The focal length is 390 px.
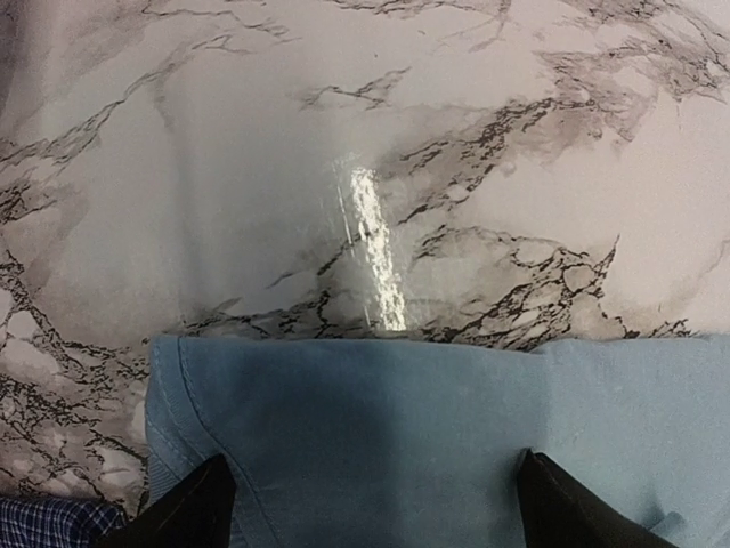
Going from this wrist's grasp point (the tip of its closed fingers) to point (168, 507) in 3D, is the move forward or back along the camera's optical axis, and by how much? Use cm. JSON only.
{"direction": "back", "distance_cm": 2.8}

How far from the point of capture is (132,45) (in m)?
0.10

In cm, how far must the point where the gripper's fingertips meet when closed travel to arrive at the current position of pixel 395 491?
0.9

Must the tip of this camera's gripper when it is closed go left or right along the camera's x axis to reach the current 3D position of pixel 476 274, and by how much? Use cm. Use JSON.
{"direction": "right", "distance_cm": 2.9}

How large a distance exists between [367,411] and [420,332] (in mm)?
27

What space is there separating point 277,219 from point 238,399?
0.05m

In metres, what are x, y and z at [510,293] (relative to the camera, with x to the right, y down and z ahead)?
(0.041, 0.004, 0.110)

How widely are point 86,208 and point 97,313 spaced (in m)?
0.04

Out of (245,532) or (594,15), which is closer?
(245,532)

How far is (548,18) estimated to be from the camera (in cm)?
11.3

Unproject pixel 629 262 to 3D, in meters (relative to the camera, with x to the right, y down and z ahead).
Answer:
(0.089, -0.007, 0.114)

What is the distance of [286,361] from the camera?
0.10 meters

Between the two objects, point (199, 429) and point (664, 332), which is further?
point (664, 332)

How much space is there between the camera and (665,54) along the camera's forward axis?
0.12 metres

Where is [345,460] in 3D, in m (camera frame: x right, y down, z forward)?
(-0.007, 0.048, 0.096)

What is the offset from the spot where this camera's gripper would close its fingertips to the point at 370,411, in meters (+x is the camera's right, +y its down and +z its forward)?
(-0.002, -0.019, 0.004)

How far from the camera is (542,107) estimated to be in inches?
4.41

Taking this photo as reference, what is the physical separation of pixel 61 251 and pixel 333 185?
0.10m

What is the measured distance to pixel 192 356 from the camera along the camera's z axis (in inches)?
3.64

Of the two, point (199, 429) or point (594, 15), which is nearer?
point (199, 429)

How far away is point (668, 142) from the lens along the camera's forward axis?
117 mm

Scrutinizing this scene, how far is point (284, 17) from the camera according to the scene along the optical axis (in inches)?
4.18

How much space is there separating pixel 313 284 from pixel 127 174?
71 millimetres

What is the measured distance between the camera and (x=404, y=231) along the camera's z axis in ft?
0.35

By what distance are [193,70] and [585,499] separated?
0.524 feet
